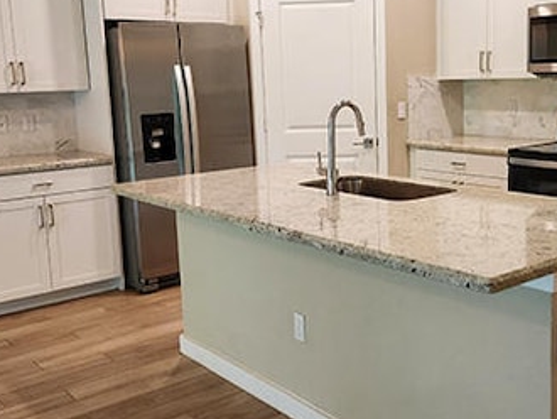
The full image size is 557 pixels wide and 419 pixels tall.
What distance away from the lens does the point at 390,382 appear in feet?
7.92

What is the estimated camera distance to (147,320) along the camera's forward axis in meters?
4.26

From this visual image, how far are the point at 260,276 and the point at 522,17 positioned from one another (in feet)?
8.61

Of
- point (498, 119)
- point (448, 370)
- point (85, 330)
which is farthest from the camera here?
point (498, 119)

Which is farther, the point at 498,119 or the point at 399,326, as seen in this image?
the point at 498,119

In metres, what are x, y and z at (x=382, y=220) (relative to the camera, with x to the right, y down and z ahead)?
(0.34, 0.04, 2.27)

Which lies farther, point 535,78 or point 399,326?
point 535,78

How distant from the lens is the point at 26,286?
14.7 feet

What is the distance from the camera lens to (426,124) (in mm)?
5038

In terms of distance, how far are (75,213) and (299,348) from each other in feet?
7.47

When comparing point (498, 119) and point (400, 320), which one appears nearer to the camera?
point (400, 320)

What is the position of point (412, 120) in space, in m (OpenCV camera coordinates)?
(0.96, -0.64, 4.97)

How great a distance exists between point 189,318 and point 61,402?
691mm

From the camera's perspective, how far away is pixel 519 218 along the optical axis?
2.17m

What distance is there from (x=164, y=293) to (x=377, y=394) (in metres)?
2.54

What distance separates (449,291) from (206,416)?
135cm

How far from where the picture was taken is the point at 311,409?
2.81m

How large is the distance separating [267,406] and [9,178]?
2.24 m

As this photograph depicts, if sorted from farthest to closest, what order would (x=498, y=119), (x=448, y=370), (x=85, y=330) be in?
(x=498, y=119)
(x=85, y=330)
(x=448, y=370)

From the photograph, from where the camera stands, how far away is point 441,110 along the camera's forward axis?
512 cm

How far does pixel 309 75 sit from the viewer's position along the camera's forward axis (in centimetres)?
485

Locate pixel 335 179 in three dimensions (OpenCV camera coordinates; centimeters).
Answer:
(23, -12, 281)

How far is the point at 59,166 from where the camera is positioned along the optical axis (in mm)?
4458
